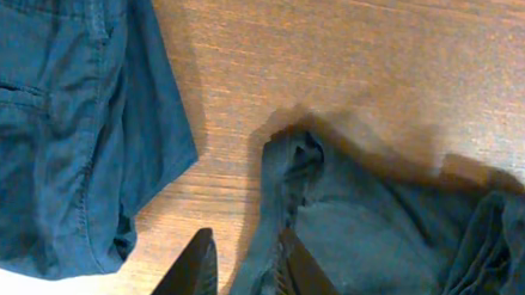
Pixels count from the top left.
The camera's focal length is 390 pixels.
The camera is separated from the dark cloth @ 28,134 by 26.3 cm.
In the left-right direction, the dark cloth @ 28,134 is displaced from the claw by 15.0 cm to the left.
